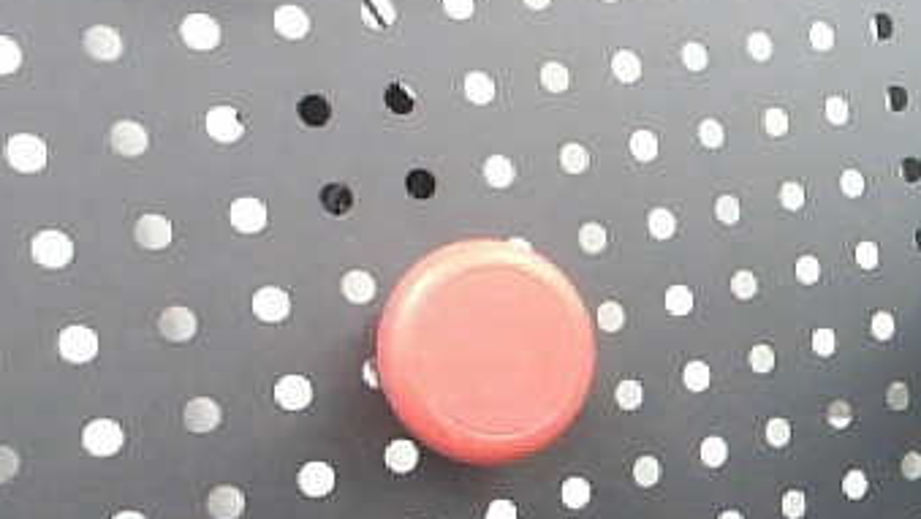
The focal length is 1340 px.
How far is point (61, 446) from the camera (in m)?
0.227
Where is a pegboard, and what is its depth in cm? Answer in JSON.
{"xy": [800, 72], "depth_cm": 29.1}
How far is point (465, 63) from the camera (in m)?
0.258
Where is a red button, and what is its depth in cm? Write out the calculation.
Location: (484, 357)
Endpoints: (386, 303), (583, 401)
Span in pixels = sqrt((583 - 386)^2 + (401 - 303)^2) = 220 px
Real span: about 4.1 cm
Distance = focal length * real span / span in pixels = 1340 * 4.1 / 220 = 25.0 cm
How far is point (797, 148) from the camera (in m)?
0.291
